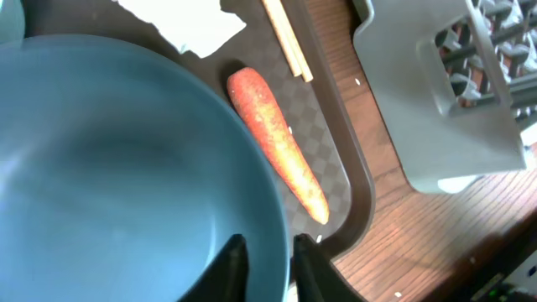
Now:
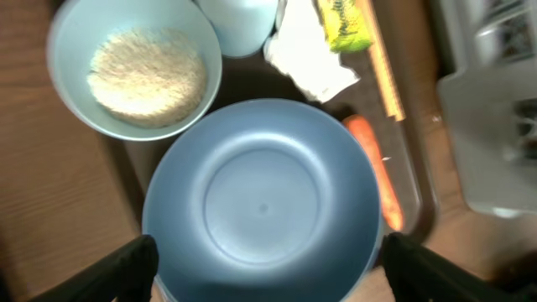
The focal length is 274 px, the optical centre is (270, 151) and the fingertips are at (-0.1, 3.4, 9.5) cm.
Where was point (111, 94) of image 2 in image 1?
out of view
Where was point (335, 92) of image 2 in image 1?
[217, 45]
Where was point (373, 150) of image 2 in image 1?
[273, 111]
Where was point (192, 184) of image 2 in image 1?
out of view
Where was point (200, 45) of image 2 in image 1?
out of view
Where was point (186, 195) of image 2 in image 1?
out of view
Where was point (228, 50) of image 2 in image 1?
out of view
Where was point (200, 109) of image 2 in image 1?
out of view
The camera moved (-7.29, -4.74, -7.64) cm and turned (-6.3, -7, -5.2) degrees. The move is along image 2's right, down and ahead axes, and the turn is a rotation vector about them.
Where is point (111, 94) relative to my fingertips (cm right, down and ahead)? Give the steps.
Same point in image 1: out of view, so can't triangulate
Estimated depth ~ 22.5 cm
Right of the camera ~ -13.3 cm
Down from the camera ~ -4.7 cm
Offset = (right, down, depth) - fingertips = (-13.3, -4.7, 22.5) - (-0.1, 3.4, 9.5) = (-13.2, -8.1, 13.0) cm
Between the fingers? no
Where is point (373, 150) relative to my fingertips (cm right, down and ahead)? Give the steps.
Same point in image 1: (273, 111)
Lens distortion: small
With the camera's turn undone = (273, 111) rotated by (6.3, 7, 5.2) degrees = (312, 81)
Disparity in y = 81 - 150 = -69 px
Pixels from centre = 81 - 151 = -70 px
Depth = (focal length * move down - pixels from centre * move ahead) / disparity = (274 * (-4.74) - (-70) * (-7.64)) / (-69) = (-1298.76 - 534.8) / (-69) = -1833.56 / (-69) = 26.6 cm
Right of the camera = (x - centre x) * depth / focal length = (373 - 270) * 26.6 / 274 = 10.0 cm
Down from the camera = (y - centre y) * depth / focal length = (150 - 151) * 26.6 / 274 = -0.1 cm
Offset = (right, down, depth) - fingertips = (10.0, -0.1, 26.6) - (-0.1, 3.4, 9.5) = (10.1, -3.5, 17.1) cm
Between the fingers? no
